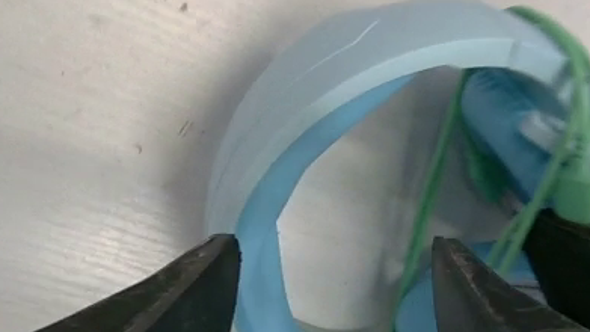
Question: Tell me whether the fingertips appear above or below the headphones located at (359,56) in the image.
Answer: Below.

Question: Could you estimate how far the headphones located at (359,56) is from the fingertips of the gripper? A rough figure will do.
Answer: About 6 centimeters.

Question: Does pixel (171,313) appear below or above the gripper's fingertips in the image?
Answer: Below.

